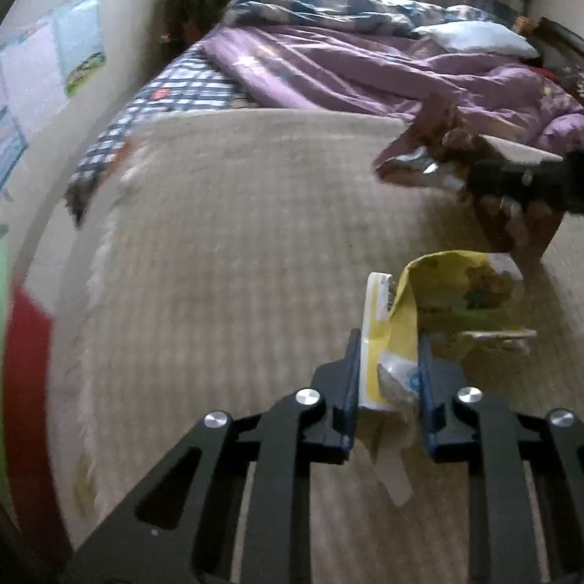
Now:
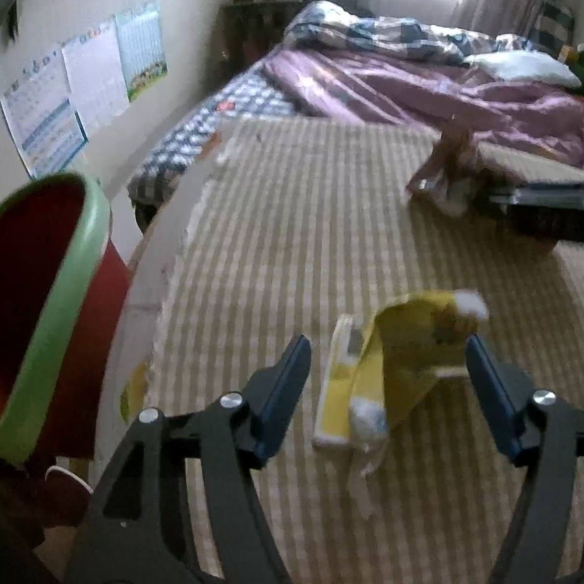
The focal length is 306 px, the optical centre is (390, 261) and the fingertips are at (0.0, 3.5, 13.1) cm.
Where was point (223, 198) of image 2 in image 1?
[132, 232]
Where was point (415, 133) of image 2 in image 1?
[362, 118]
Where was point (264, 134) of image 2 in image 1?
[178, 136]
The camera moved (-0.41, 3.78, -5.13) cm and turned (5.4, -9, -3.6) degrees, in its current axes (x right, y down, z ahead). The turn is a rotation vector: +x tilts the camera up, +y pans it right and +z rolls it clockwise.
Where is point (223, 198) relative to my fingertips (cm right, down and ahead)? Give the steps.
Same point in image 1: (132, 232)
Lens distortion: noticeable, but triangulation still works here
Without the rotation = (132, 232) rotated by (-5.4, 9, 3.6) degrees = (208, 250)
Shift in y = 250 - 198 = 52 px
Pixels from centre = 250 - 261 = -11 px
Depth = (focal length * move down - pixels from centre * move ahead) / shift = (306 * 3.78 - (-11) * (-5.13)) / 52 = (1156.68 - 56.43) / 52 = 1100.25 / 52 = 21.2 cm
Right of the camera ~ -13.2 cm
Down from the camera ~ -5.0 cm
Offset = (right, down, depth) - fingertips = (-13.2, -5.0, 21.2) - (0.0, 3.5, 13.1) = (-13.2, -8.5, 8.1) cm
Between the fingers? no
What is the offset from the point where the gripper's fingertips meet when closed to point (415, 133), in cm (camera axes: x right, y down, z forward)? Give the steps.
Same point in image 1: (362, 118)
Lens distortion: noticeable, but triangulation still works here
Without the rotation = (362, 118) rotated by (-5.4, 9, 3.6) degrees = (418, 152)
Shift in y = 152 - 133 = 19 px
Pixels from centre = 152 - 261 = -109 px
Depth = (focal length * move down - pixels from centre * move ahead) / shift = (306 * 3.78 - (-109) * (-5.13)) / 19 = (1156.68 - 559.17) / 19 = 597.51 / 19 = 31.4 cm
Right of the camera ~ 2.7 cm
Down from the camera ~ -14.1 cm
Offset = (right, down, depth) - fingertips = (2.7, -14.1, 31.4) - (0.0, 3.5, 13.1) = (2.7, -17.6, 18.3) cm
Between the fingers? no
